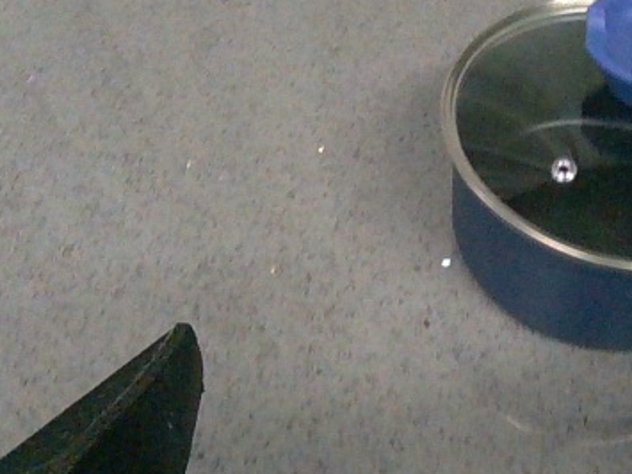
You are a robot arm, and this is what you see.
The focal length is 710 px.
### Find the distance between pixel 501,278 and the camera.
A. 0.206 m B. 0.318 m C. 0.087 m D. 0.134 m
B. 0.318 m

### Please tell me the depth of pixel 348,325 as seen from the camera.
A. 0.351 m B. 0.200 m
A. 0.351 m

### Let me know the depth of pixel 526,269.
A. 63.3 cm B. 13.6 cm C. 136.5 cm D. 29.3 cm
D. 29.3 cm

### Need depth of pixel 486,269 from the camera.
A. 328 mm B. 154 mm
A. 328 mm

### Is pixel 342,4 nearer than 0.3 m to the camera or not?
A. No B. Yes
A. No

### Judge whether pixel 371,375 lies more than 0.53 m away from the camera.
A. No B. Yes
A. No

